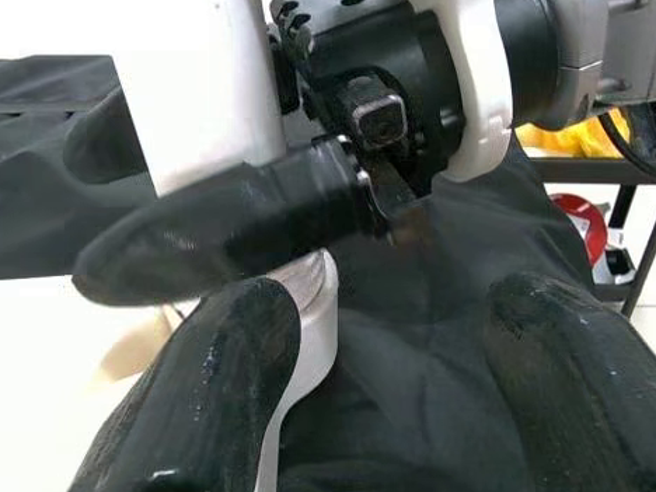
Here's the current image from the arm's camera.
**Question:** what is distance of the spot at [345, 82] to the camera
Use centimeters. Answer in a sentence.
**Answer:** Measured from the camera, the spot at [345, 82] is 13.6 cm away.

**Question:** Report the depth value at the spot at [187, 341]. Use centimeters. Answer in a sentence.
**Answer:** Looking through the camera, the spot at [187, 341] is about 7.4 cm away.

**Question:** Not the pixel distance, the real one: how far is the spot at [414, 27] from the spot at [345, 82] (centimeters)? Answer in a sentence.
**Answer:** The estimated distance from the spot at [345, 82] to the spot at [414, 27] is 2.0 cm.

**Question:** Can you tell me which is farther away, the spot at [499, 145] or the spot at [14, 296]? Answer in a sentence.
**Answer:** Measured from the camera, the farther of the spot at [499, 145] and the spot at [14, 296] is the spot at [14, 296].

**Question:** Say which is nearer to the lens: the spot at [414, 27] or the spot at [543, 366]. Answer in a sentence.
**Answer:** Measured from the camera, the closer of the spot at [414, 27] and the spot at [543, 366] is the spot at [543, 366].

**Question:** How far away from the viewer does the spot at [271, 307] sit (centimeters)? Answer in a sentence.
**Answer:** The camera is separated from the spot at [271, 307] by 9.2 cm.

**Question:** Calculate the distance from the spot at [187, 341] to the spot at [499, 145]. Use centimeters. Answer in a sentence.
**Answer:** Between the spot at [187, 341] and the spot at [499, 145], the distance is 9.8 cm.

